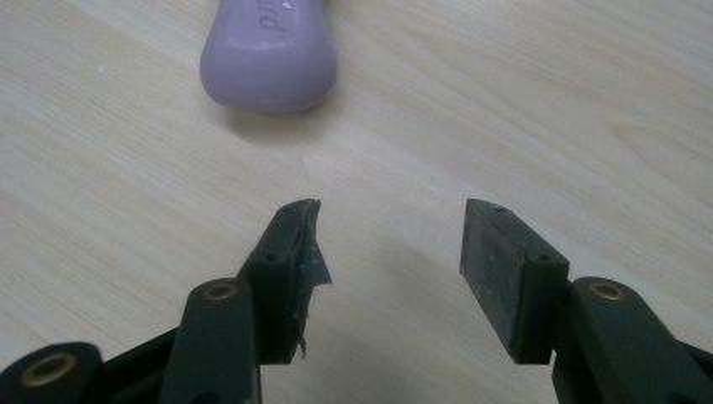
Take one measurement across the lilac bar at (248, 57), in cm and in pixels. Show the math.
Real size ~ 4.9 cm
Edge pixels: (200, 57), (335, 57)
Size in pixels = 335 - 200 = 135 px
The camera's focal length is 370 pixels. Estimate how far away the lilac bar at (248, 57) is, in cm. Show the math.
Depth = focal length * real size / size in pixels = 370 * 4.9 / 135 = 13.4 cm
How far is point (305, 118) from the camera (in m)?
0.159
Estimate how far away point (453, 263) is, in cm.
14.5
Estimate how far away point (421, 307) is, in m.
0.142
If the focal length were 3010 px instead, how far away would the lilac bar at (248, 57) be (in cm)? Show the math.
Depth = focal length * real size / size in pixels = 3010 * 4.9 / 135 = 109.3 cm
